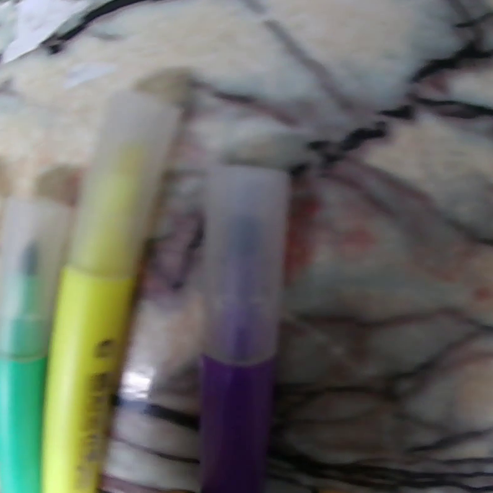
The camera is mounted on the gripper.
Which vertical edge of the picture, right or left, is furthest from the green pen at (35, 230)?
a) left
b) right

b)

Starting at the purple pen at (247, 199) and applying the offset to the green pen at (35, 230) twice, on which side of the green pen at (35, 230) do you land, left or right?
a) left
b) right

a)

